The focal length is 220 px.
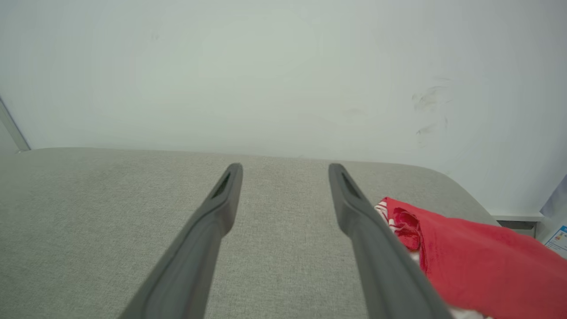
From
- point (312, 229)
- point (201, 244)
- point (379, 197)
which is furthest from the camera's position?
point (379, 197)

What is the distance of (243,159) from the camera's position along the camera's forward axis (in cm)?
48.9

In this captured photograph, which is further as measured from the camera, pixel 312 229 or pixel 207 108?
pixel 207 108

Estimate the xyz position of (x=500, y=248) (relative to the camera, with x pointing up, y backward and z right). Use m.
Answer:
(-0.108, -0.235, 0.253)

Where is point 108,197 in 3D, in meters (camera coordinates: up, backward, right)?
(-0.070, -0.353, -0.291)

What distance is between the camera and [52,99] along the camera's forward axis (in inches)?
27.10

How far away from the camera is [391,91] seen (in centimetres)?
58.2

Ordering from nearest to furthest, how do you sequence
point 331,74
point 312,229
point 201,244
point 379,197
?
point 201,244 < point 312,229 < point 379,197 < point 331,74

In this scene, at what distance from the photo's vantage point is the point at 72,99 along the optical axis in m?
0.680

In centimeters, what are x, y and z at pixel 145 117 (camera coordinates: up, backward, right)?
(12.4, -68.1, -43.7)

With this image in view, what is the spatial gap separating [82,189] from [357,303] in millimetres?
470

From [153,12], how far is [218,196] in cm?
67.1

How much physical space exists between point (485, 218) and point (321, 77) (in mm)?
458

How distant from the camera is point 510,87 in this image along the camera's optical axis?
0.542 meters

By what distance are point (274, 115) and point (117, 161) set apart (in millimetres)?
406

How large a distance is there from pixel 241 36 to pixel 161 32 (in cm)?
21.8

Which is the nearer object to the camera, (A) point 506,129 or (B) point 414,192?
(B) point 414,192

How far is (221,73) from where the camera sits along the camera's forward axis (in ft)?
1.963

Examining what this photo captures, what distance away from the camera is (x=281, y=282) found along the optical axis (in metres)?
0.238

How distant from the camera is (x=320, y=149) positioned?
2.222 ft

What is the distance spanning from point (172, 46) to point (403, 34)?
0.596 metres

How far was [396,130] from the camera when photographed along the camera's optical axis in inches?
24.82

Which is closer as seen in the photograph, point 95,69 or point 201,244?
point 201,244
